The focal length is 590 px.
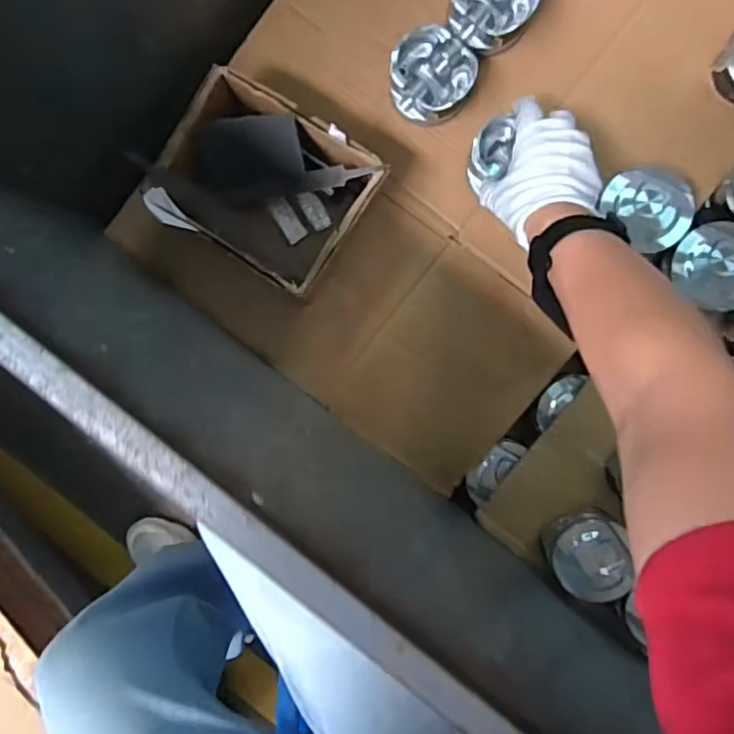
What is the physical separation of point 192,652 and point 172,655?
0.07 meters

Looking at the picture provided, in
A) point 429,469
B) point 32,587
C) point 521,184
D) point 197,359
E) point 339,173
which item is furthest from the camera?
point 32,587

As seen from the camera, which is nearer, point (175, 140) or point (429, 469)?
point (175, 140)

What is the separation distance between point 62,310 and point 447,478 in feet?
1.51

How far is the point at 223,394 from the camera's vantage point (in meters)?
0.39

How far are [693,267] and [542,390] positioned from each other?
18.2 cm

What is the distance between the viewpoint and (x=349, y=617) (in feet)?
0.89

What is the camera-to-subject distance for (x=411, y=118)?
0.65 meters

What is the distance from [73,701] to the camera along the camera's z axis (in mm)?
456

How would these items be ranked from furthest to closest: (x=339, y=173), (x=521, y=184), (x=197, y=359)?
(x=339, y=173) > (x=521, y=184) > (x=197, y=359)

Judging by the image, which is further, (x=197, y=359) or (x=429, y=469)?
(x=429, y=469)

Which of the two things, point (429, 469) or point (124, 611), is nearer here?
point (124, 611)

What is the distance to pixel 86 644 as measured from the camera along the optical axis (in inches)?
19.74

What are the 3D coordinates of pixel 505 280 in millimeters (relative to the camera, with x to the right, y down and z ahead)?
(144, -93, 655)

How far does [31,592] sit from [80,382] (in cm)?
72.1

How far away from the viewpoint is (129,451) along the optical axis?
263 mm

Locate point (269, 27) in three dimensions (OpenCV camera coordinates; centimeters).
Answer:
(-11.0, -37.4, 63.1)

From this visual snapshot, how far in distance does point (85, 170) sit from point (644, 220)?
53.3 centimetres

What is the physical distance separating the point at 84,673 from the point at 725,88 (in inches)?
32.16

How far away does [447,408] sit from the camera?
65.9cm

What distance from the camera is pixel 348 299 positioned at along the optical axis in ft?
2.18

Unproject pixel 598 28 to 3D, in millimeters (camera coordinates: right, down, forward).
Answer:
(240, -360, 657)

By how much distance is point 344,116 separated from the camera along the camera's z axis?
0.64m
